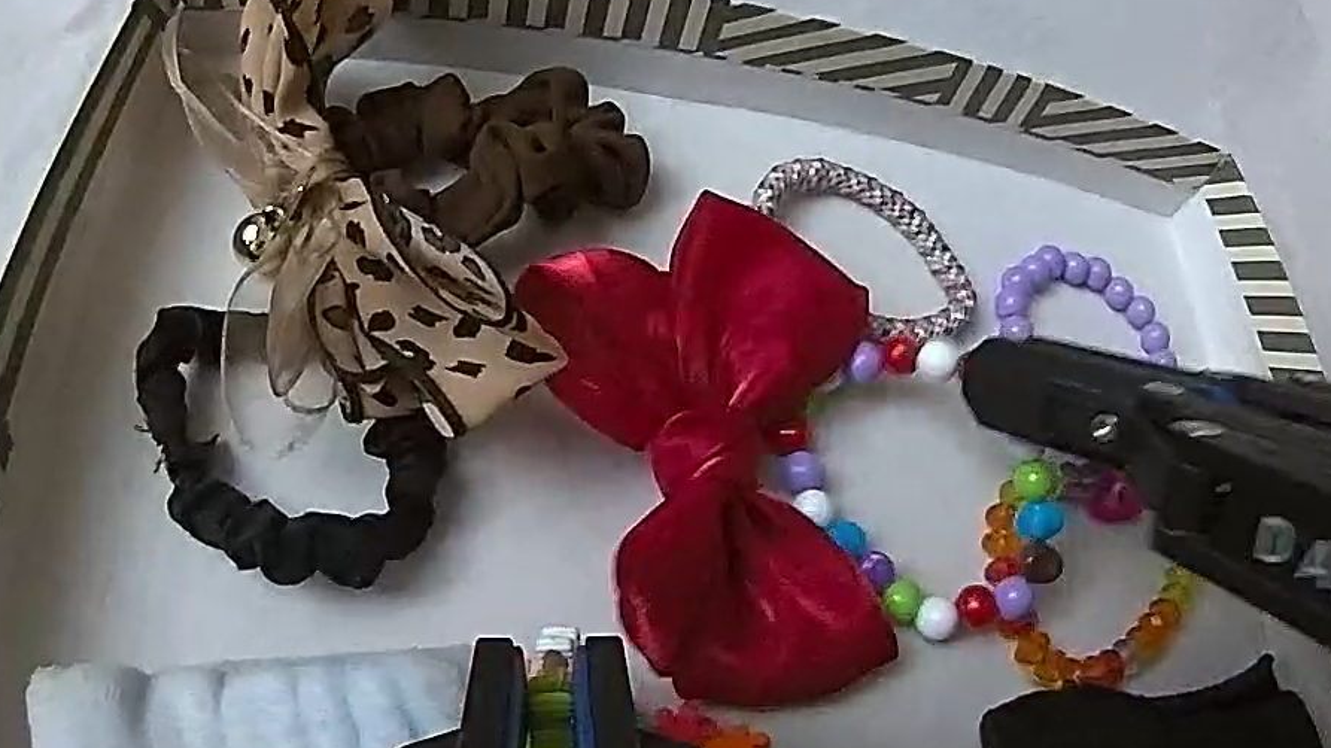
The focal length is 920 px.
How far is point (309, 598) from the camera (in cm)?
17.3
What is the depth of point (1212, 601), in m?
0.200
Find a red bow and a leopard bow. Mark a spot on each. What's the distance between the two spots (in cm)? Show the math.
Red bow: pixel (740, 602), depth ≈ 17.1 cm
Leopard bow: pixel (407, 321), depth ≈ 16.6 cm
Gap across the image ≈ 8.2 cm
Depth gap = 17.1 - 16.6 = 0.5 cm
Total distance = √(gap across the image² + depth gap²) = √(8.2² + 0.5²) = 8.2 cm
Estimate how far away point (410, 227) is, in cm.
16.6
